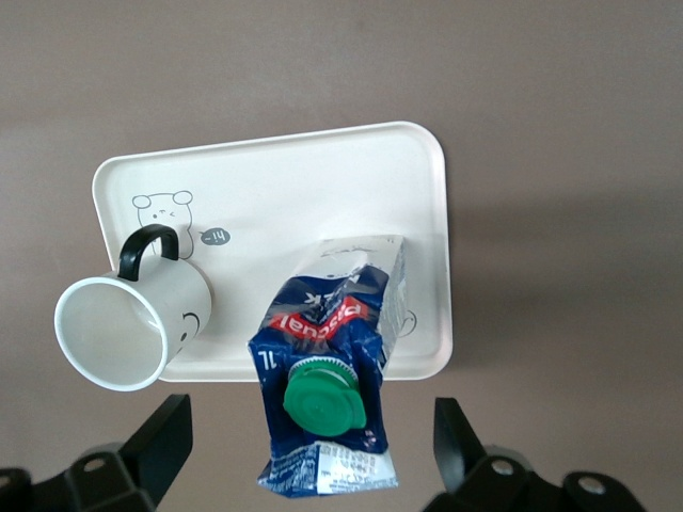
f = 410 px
[request] Dragging the black loop handle to the left in the image: away from the centre or toward the centre?
[reply] away from the centre
[request] For the cup to come early in a sideways sweep across the picture, which side should the sweep start on, right or left?
[reply] left
[request] To push the black loop handle toward the gripper, which side of it should your hand go on, left or right, as seen from the camera?
[reply] left
